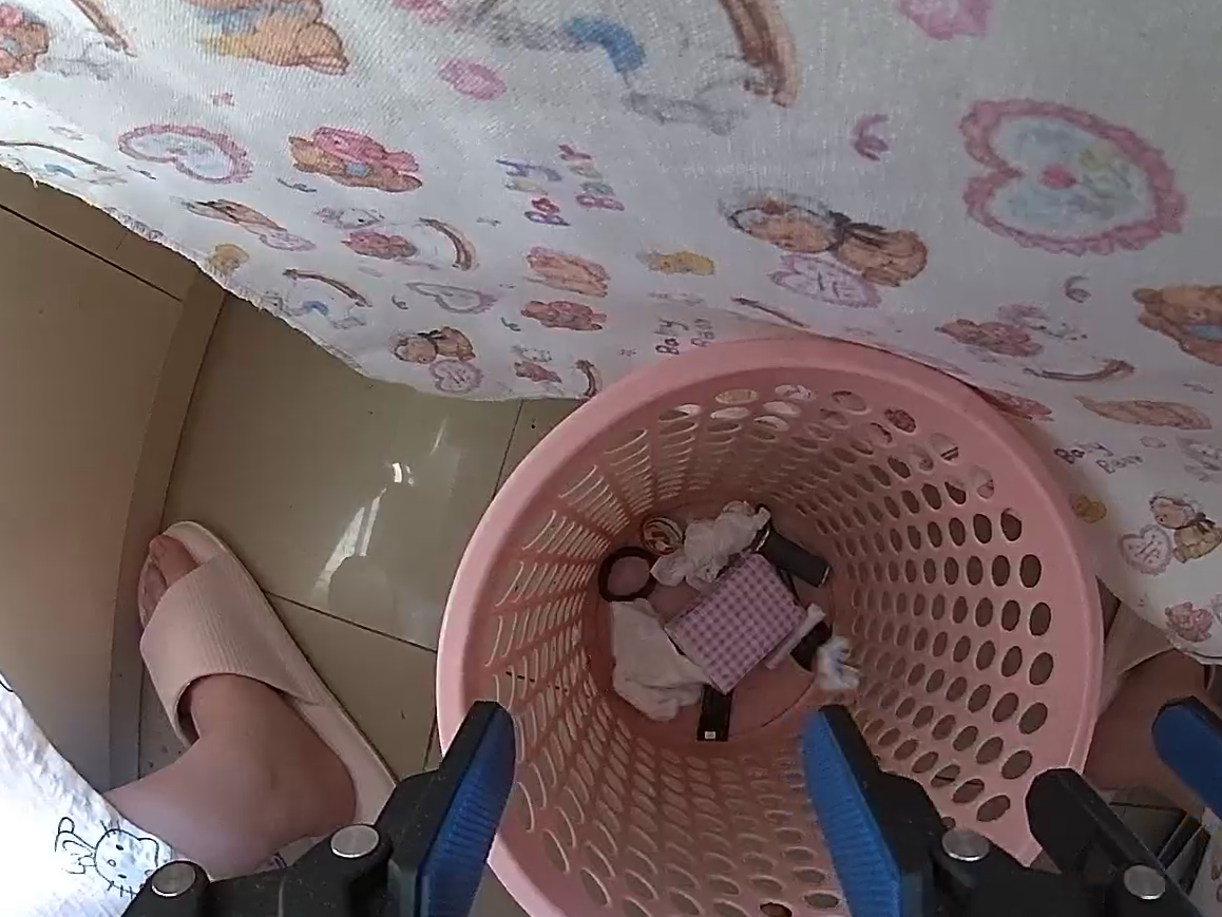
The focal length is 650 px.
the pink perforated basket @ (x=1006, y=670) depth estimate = 26.0 centimeters
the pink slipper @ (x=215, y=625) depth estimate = 33.9 centimeters
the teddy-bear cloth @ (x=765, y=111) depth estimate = 7.0 centimeters
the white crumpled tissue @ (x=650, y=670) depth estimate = 40.5 centimeters
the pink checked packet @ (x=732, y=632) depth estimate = 38.5 centimeters
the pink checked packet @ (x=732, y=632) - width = 7.2 centimeters
